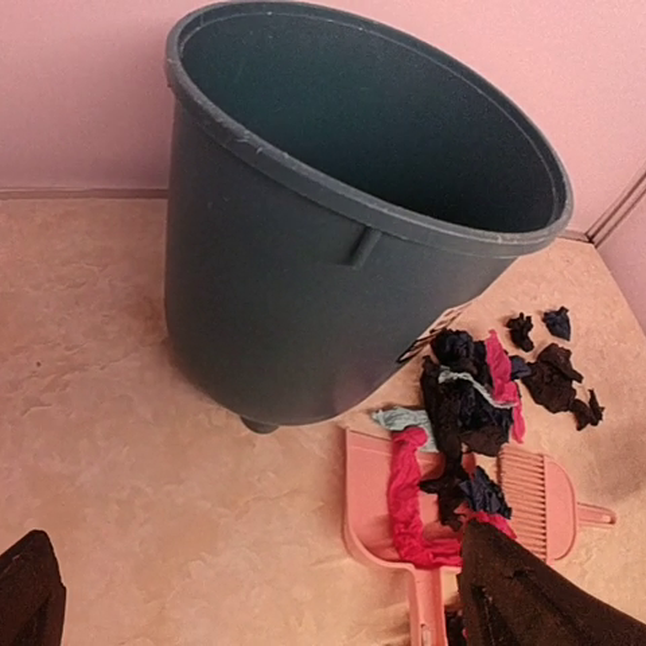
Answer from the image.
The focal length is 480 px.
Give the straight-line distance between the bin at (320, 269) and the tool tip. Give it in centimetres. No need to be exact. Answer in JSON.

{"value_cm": 14}

